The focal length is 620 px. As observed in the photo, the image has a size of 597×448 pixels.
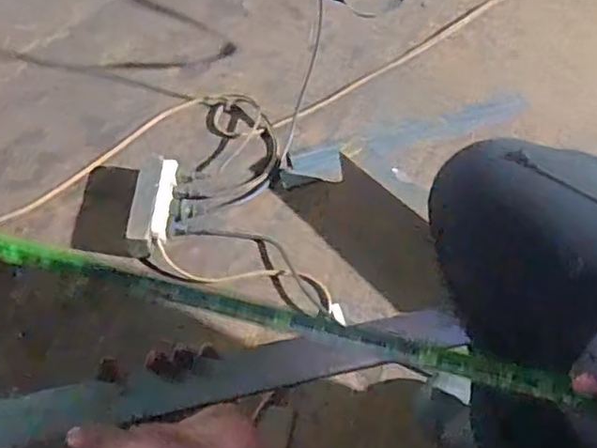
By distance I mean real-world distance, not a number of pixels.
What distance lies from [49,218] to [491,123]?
0.869m

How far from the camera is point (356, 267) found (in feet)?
3.458

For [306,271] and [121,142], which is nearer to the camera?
[306,271]

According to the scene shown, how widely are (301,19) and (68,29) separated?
577 mm

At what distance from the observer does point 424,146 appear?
1.198 metres

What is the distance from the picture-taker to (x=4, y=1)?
151.8 centimetres

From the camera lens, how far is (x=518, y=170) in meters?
0.555

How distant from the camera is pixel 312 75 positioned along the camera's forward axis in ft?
4.417

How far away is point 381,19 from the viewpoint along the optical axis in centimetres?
137.8

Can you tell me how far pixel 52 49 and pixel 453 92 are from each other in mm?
930

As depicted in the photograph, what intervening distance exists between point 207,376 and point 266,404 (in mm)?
55

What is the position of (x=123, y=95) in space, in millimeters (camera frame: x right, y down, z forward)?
(-374, -276, 1339)

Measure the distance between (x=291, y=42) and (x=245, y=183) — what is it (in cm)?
39.3

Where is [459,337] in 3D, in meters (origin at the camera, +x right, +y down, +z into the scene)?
(0.145, 0.101, 0.556)

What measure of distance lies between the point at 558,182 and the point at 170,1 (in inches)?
48.40

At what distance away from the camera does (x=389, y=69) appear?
1319mm

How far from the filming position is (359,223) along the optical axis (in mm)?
1072

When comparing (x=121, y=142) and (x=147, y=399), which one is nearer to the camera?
(x=147, y=399)

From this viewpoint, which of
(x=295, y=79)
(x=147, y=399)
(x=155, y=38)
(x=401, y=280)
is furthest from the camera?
(x=155, y=38)

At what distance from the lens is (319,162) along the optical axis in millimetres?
1192

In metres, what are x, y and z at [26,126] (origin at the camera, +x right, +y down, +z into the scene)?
(-0.569, -0.206, 1.326)

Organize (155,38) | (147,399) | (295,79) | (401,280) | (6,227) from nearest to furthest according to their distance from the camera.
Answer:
(147,399) < (401,280) < (6,227) < (295,79) < (155,38)

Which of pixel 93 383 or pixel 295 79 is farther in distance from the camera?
pixel 295 79
